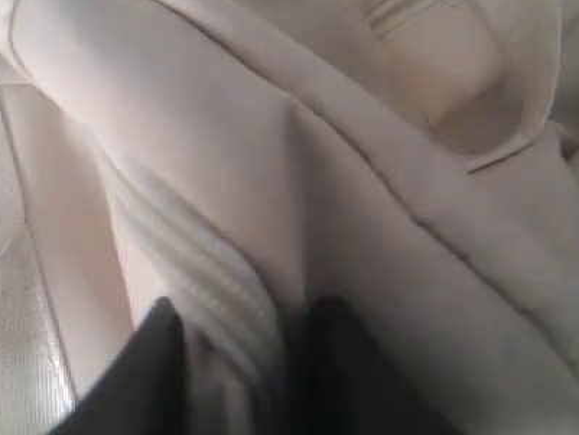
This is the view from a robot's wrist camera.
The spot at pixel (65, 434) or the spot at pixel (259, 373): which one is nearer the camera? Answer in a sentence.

Of the spot at pixel (65, 434) and the spot at pixel (259, 373), the camera is closer to the spot at pixel (65, 434).

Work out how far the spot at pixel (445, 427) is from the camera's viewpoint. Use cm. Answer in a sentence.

The z-distance from the camera to the spot at pixel (445, 427) is 8.3 centimetres.

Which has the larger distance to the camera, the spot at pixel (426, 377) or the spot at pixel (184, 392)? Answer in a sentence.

Between the spot at pixel (426, 377) and the spot at pixel (184, 392), the one lying at greater depth is the spot at pixel (426, 377).

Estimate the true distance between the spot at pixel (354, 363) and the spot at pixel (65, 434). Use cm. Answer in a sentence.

Between the spot at pixel (354, 363) and the spot at pixel (65, 434), the distance is 3.7 centimetres.

